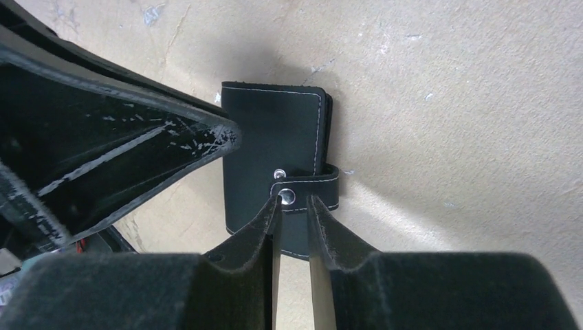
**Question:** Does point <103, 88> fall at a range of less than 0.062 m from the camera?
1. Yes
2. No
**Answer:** 2

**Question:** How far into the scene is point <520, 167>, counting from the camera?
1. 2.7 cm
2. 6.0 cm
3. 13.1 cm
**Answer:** 3

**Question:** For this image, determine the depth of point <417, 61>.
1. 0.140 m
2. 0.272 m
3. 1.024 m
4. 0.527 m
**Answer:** 1

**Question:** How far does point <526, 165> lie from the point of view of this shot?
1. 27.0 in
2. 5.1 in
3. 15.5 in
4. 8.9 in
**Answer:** 2

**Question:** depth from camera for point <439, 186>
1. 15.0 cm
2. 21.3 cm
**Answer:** 1

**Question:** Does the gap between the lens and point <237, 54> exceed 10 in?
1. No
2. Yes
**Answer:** 1

